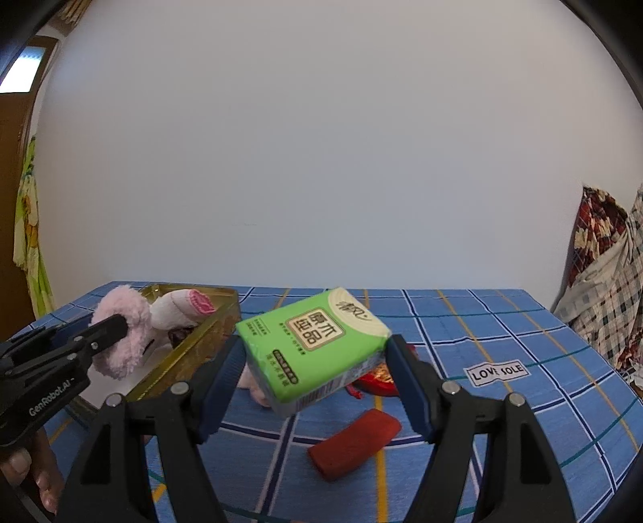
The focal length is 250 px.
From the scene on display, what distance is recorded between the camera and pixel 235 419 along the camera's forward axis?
0.600 ft

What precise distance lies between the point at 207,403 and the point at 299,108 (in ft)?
1.640

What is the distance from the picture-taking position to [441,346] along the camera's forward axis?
294mm

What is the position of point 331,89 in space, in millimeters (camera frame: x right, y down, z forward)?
(32, -373, 384)

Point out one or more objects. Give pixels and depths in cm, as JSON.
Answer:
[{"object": "green tissue pack", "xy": [318, 346], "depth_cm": 11.0}]

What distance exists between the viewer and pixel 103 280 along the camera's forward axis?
0.549m

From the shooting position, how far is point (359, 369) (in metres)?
0.111

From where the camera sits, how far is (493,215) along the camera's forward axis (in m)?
0.428

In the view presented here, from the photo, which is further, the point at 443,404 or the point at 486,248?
the point at 486,248

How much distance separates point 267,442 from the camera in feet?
0.548

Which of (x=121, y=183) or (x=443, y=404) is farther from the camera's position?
(x=121, y=183)

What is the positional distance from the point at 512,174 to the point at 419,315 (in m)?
0.392

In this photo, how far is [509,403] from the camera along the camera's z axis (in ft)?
0.188

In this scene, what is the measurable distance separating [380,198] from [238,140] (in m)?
0.303

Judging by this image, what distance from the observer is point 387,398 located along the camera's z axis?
0.699 feet

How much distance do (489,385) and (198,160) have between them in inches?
23.42

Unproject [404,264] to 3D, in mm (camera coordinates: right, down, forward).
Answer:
(187, -32, 496)

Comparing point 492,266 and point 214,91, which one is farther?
point 492,266
